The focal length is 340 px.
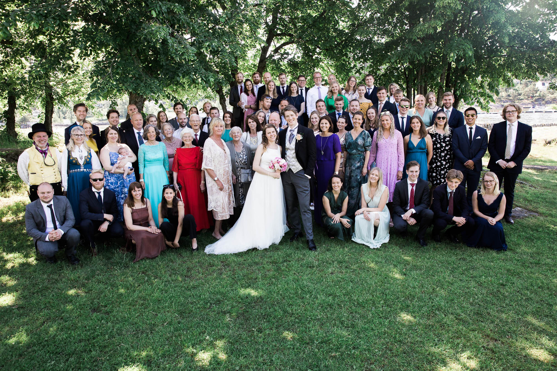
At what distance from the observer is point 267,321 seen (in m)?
3.75

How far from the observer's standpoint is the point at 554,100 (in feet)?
191

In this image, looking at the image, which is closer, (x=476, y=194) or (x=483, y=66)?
(x=476, y=194)

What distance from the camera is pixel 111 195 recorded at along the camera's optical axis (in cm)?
571

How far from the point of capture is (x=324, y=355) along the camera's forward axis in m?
3.21

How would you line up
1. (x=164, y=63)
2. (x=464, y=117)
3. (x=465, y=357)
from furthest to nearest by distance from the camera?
(x=164, y=63) → (x=464, y=117) → (x=465, y=357)

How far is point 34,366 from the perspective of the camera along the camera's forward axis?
3131mm

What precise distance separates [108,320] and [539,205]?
30.5 ft

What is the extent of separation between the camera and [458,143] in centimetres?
659

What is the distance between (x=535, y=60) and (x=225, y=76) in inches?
351

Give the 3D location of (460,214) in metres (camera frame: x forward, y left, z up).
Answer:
(6.00, -3.17, -0.51)

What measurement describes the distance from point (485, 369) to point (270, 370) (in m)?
1.90

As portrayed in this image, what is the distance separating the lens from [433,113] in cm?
719

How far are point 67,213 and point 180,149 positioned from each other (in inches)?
80.7

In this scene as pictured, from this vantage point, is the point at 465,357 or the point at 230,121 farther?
the point at 230,121

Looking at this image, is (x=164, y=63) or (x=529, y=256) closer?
(x=529, y=256)

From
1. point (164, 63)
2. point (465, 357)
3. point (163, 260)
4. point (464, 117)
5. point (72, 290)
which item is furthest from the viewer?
point (164, 63)

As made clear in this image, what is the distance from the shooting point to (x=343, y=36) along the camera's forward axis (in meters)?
11.8

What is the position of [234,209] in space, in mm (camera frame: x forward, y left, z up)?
(7172, 912, -505)

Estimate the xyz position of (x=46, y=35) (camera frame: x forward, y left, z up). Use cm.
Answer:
(819, 552, 358)

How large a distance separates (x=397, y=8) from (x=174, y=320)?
1099 centimetres

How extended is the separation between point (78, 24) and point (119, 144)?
15.2 ft

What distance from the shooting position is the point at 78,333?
355 cm
